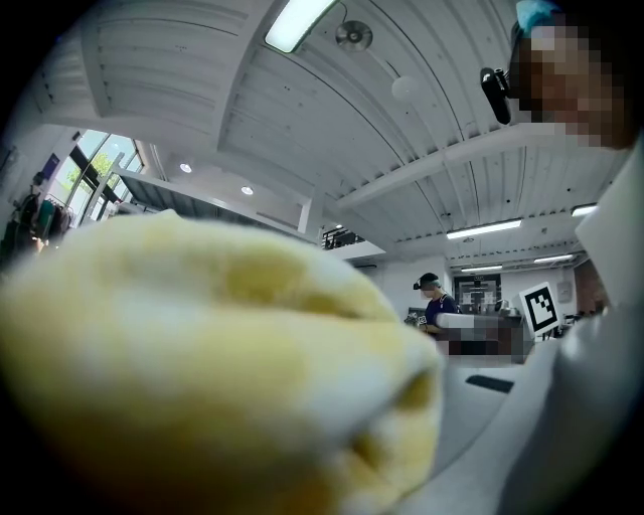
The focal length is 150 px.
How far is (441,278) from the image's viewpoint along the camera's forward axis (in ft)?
11.31

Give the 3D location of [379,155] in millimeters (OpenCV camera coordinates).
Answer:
(636, -1194, 1473)

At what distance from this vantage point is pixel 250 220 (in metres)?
1.25

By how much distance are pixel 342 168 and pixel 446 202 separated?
165.0cm

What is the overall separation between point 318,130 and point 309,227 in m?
1.17

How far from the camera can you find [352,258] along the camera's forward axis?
14.863 ft

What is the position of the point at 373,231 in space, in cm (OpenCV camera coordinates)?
(103.7, -58.6, 304.7)

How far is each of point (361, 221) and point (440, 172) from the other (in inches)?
62.15

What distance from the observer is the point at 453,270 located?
4.08m

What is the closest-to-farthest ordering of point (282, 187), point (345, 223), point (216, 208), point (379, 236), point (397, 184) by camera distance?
point (216, 208) < point (397, 184) < point (282, 187) < point (345, 223) < point (379, 236)

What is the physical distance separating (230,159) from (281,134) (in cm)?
69.8

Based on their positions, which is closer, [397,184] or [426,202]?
[397,184]

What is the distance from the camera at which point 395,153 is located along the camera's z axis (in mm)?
1388

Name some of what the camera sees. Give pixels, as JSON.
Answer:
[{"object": "cloth", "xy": [200, 382]}]

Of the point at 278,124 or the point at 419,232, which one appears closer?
the point at 278,124

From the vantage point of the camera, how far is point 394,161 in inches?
58.98

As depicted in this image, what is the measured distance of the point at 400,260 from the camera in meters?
4.31

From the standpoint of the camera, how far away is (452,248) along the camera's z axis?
3.15 meters
